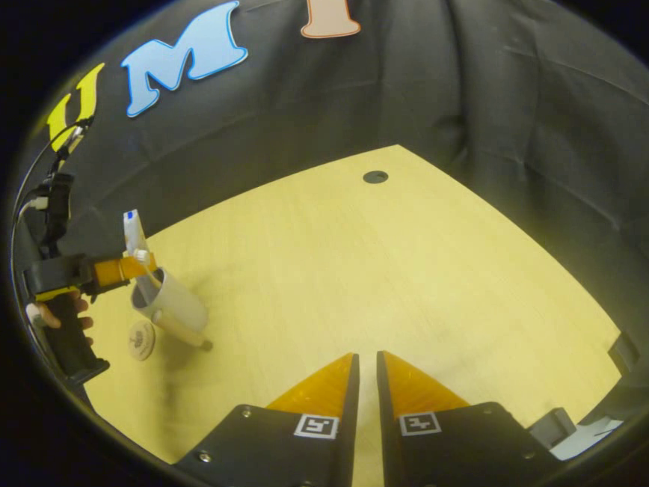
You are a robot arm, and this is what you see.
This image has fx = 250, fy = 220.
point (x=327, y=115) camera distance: 53.7 centimeters
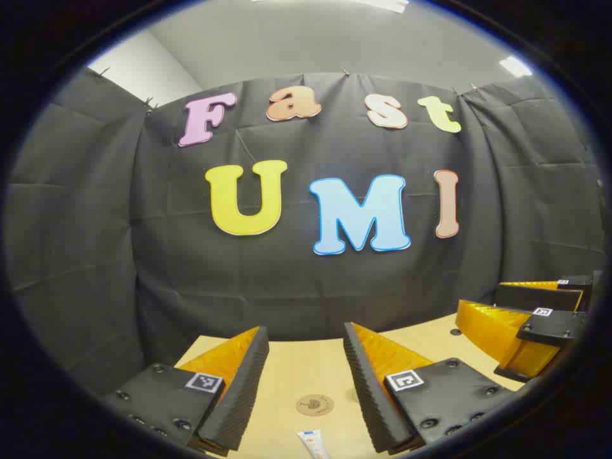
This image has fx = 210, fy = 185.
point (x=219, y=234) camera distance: 66.7 centimeters
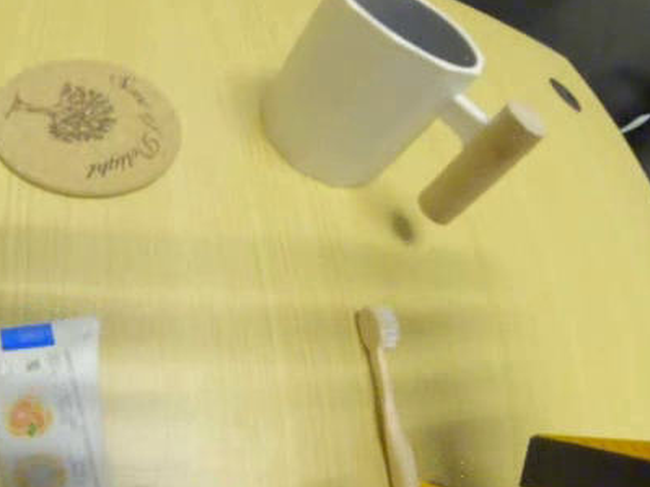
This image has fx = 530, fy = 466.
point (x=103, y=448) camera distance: 14.3 centimeters
